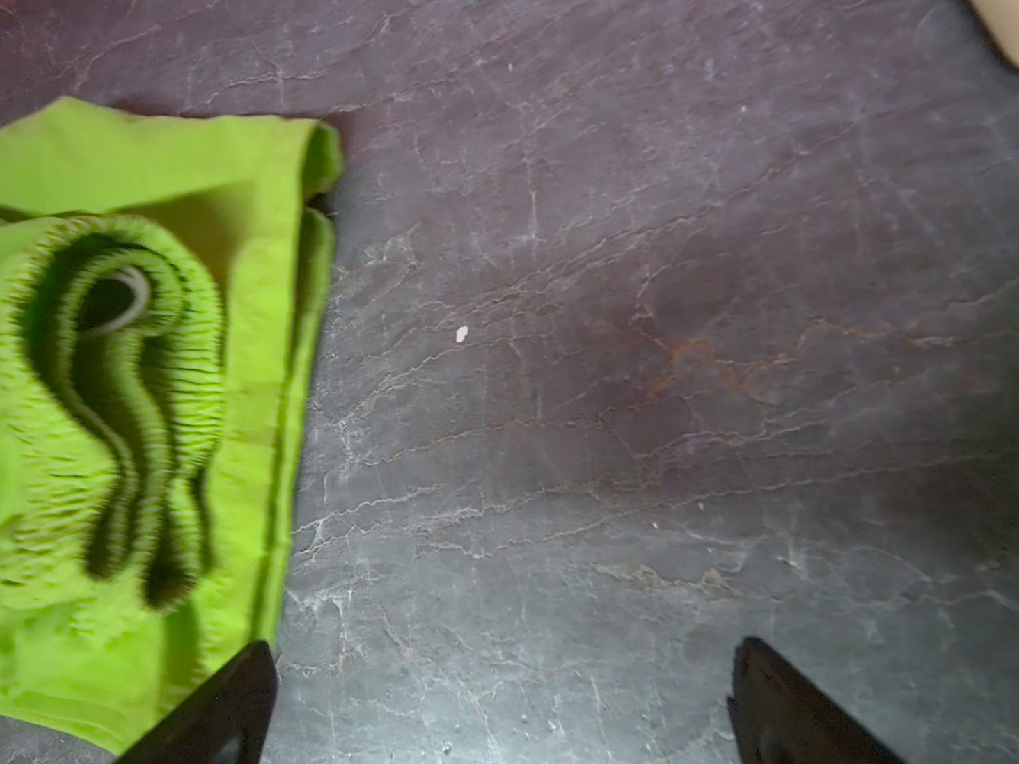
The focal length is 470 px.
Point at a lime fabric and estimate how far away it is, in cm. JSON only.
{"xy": [66, 472], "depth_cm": 18.4}
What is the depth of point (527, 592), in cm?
18.9
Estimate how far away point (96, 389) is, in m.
0.20
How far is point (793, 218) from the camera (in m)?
0.19
